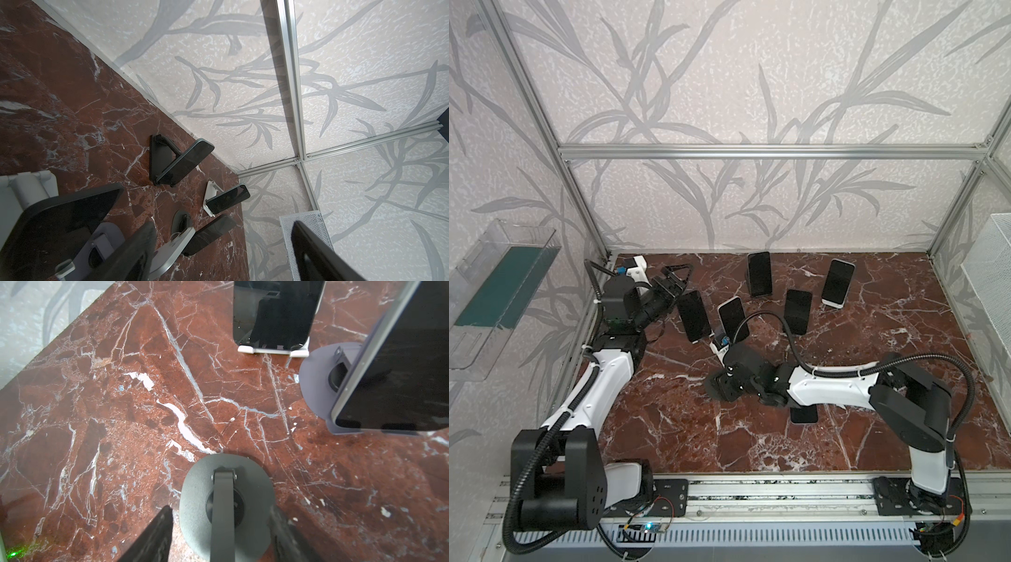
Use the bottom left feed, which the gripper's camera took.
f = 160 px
**How far off are the gripper fingertips from the empty phone stand @ <194, 500>? Round it.**
The gap between the jaw tips and the empty phone stand @ <194, 500> is about 5 cm.

